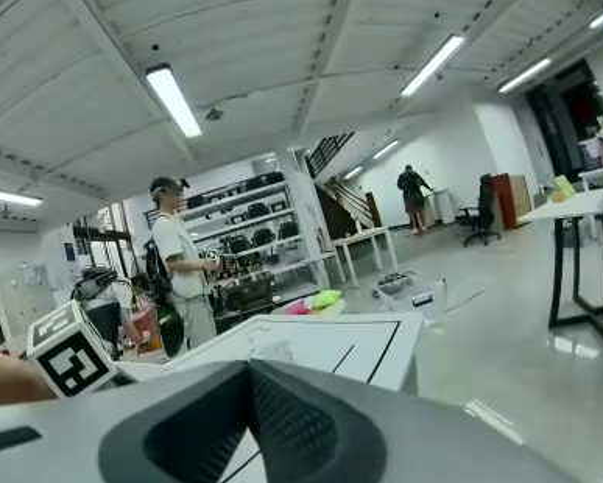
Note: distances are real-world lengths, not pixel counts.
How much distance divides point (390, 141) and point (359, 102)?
1431 millimetres

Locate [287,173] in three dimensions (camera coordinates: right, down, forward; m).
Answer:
(-0.210, -1.127, 3.841)

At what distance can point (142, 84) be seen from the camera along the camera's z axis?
4.920 ft

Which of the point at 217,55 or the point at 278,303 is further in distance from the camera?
the point at 278,303

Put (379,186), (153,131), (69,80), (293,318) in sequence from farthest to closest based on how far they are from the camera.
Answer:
(379,186) > (153,131) > (69,80) > (293,318)

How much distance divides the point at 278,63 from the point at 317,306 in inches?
104.58

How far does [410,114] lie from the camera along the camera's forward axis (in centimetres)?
419.5

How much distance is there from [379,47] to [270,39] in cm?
142.6

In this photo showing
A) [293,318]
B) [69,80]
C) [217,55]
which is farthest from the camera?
[217,55]

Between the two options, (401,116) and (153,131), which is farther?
(401,116)

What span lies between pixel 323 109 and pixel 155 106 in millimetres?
2645

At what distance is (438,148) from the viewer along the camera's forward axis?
4.34 meters

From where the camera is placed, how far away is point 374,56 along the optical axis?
258.4cm

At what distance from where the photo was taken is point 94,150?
2.12 metres

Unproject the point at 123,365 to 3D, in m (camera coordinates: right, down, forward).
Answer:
(-0.405, 0.300, 0.412)

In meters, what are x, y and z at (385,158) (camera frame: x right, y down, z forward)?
(1.946, -1.864, 5.230)

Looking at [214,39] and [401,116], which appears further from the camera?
[401,116]

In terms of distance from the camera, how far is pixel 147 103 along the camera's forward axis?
1734 millimetres

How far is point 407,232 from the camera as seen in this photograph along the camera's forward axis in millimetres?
5340

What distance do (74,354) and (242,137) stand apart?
4.07m

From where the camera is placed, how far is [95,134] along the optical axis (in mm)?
1950

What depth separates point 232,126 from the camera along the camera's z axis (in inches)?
127.29

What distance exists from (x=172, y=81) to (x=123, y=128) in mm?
1257
